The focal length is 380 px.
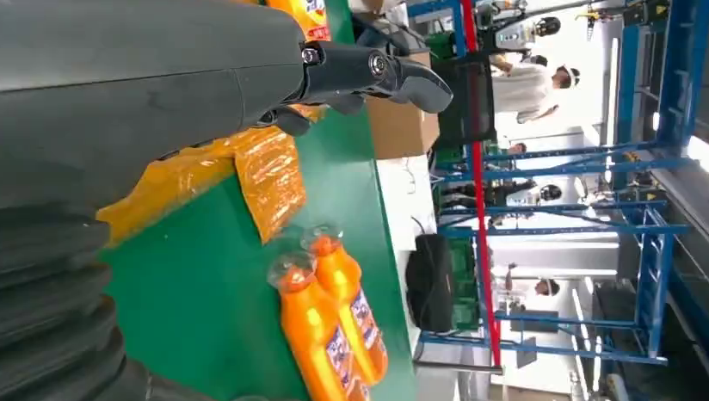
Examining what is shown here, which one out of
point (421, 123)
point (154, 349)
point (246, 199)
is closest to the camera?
point (154, 349)

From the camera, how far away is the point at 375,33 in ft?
2.546

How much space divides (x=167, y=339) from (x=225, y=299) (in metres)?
0.077

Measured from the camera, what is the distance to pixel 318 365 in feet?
1.513

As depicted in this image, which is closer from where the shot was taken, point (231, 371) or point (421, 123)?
point (231, 371)

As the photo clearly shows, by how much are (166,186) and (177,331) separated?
13.1 centimetres

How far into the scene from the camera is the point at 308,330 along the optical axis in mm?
455

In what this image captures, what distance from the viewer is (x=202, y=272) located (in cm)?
36.5

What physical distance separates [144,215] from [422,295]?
0.845 meters

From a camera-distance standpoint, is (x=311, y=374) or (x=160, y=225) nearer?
(x=160, y=225)

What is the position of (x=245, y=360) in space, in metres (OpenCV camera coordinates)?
(-0.123, 0.181, 0.420)

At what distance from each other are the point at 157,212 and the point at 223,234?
8.4cm

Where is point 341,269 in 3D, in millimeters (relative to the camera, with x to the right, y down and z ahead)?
(-19, 99, 536)

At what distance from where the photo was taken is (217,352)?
378 mm

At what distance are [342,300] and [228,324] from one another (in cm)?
18.1

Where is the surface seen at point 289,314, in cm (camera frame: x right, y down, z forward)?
(-7.9, 13.9, 45.3)

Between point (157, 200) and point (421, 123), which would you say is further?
point (421, 123)

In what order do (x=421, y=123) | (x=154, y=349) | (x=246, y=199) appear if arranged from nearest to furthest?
(x=154, y=349)
(x=246, y=199)
(x=421, y=123)

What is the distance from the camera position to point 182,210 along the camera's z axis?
34.6cm

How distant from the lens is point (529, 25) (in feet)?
11.315

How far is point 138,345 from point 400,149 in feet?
2.081

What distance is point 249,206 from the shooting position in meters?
0.430

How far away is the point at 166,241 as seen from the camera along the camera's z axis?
1.073ft
